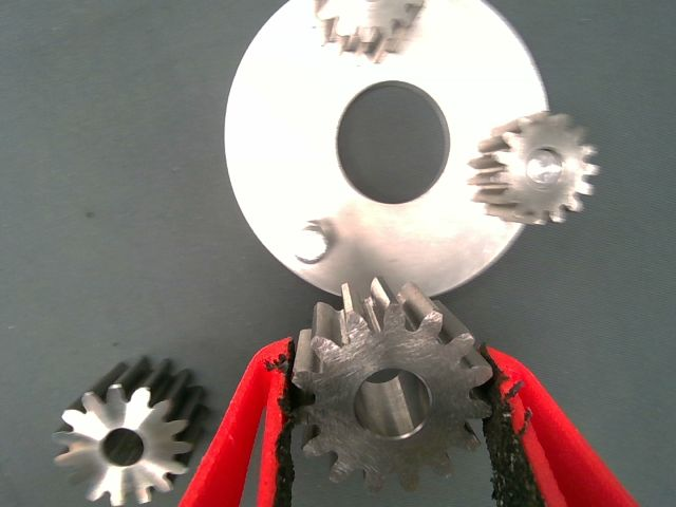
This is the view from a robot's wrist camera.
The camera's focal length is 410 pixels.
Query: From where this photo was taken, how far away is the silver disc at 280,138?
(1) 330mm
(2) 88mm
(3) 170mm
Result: 3
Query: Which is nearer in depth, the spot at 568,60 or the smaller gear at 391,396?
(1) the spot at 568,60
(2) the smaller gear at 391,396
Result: 2
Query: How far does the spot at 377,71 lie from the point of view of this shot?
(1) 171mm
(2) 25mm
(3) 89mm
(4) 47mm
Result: 1
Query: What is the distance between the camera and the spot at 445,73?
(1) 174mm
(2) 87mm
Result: 1
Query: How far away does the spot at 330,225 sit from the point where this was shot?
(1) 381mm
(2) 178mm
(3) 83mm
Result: 2
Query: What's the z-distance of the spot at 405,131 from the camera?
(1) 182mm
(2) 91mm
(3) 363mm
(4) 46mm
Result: 1
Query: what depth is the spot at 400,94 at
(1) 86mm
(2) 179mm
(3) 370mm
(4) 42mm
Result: 2
